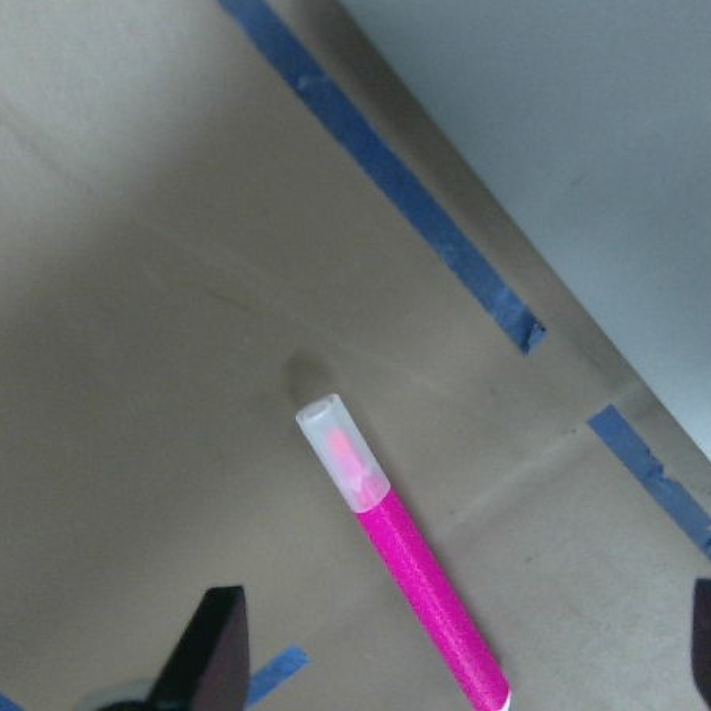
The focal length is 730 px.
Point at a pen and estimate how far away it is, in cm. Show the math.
Position in the image: (329, 428)
Endpoints: (388, 569), (426, 546)
Apparent size = sqrt((426 - 388)^2 + (569 - 546)^2) = 44 px
Actual size ≈ 1.5 cm
Distance = focal length * actual size / apparent size = 730 * 1.5 / 44 = 24.9 cm
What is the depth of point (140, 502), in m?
0.248
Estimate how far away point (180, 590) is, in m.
0.259
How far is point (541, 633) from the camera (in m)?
0.265
